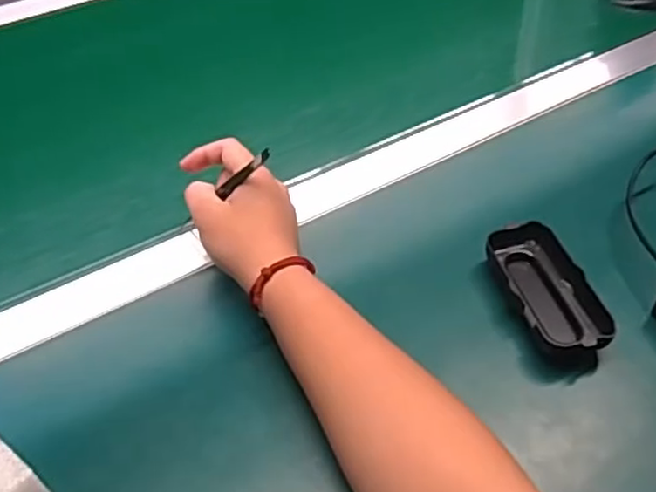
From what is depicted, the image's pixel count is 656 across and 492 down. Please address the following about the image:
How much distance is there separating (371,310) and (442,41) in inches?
39.87

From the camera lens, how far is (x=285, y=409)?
431 millimetres

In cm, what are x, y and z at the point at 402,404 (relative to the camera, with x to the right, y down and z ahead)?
(4.0, 8.4, 36.0)

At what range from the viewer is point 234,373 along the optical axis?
1.477 ft

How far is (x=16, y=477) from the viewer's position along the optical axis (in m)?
0.367

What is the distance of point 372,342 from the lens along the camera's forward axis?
1.290ft

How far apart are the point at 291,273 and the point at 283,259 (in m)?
0.013

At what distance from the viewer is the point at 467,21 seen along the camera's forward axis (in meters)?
1.351

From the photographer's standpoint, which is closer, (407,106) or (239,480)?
(239,480)

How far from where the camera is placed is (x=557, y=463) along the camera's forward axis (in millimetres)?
410

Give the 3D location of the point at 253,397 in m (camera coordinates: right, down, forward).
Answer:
(-0.048, 0.097, 0.438)

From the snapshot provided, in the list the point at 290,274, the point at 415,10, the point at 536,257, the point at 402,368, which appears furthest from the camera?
the point at 415,10

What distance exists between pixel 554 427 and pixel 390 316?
0.133m

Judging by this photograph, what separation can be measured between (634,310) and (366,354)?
0.221 m

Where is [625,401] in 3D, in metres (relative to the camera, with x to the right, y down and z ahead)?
(0.195, 0.102, 0.441)

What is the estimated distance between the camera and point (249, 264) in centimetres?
45.7

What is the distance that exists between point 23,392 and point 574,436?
1.160 ft

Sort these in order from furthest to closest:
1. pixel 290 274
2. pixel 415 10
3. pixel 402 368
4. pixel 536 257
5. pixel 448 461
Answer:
pixel 415 10
pixel 536 257
pixel 290 274
pixel 402 368
pixel 448 461

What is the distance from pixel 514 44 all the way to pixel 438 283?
3.266 feet

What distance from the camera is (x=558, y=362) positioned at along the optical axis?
46.0cm

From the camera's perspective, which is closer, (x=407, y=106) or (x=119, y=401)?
(x=119, y=401)

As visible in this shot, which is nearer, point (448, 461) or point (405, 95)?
point (448, 461)

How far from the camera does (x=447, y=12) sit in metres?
1.345
